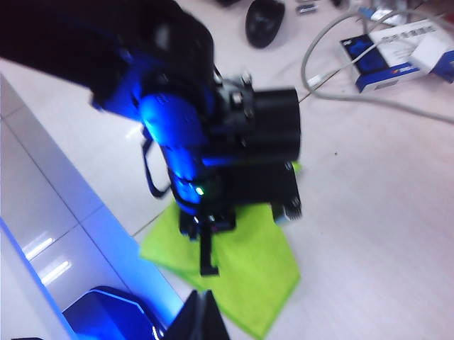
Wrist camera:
Prompt: What's the range from the camera to the lime-green rag?
Response: 37.6 cm

Prompt: Should you shift left or right to be lined up with the lime-green rag?
Response: Right

